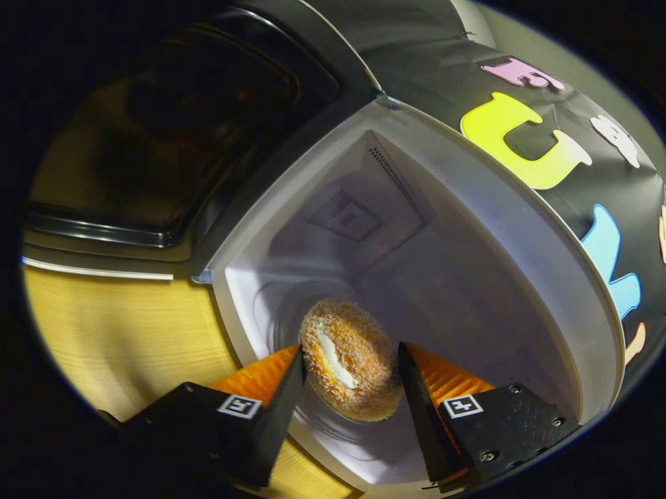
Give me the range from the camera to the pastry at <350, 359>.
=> 0.110 metres
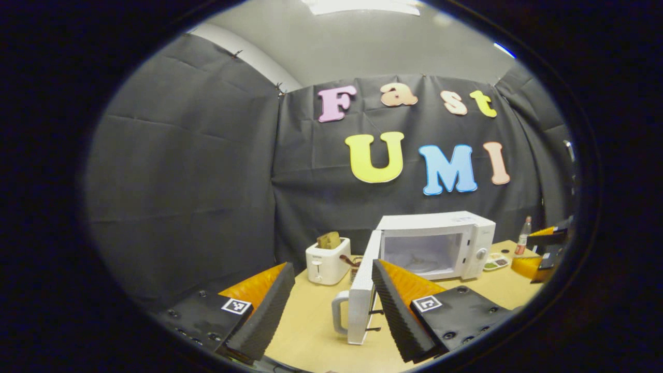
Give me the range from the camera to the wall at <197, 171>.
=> 0.549 metres
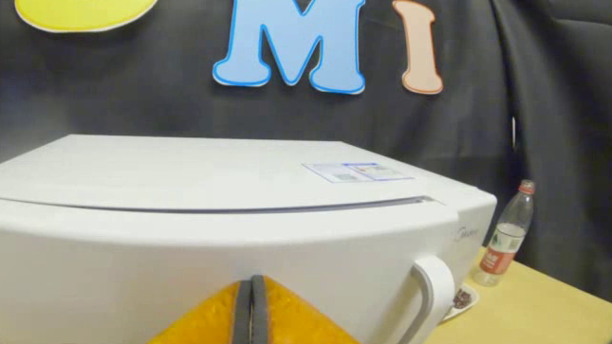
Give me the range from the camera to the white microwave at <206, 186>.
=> 0.192 metres
